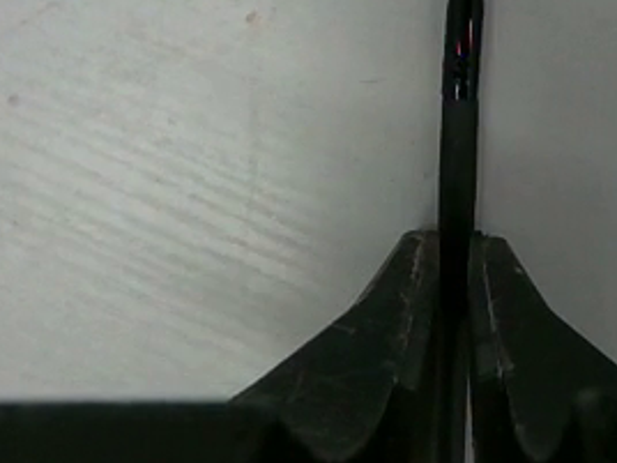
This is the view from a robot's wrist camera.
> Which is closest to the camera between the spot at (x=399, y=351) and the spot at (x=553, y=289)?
The spot at (x=399, y=351)
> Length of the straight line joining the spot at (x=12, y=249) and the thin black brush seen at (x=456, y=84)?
7.8 cm
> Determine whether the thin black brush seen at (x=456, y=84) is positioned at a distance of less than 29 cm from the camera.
Yes
